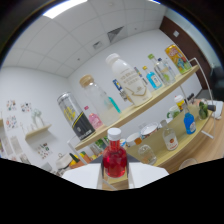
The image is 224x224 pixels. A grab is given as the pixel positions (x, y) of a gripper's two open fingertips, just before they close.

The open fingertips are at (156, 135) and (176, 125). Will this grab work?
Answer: Yes

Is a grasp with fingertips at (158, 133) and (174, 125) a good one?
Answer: Yes

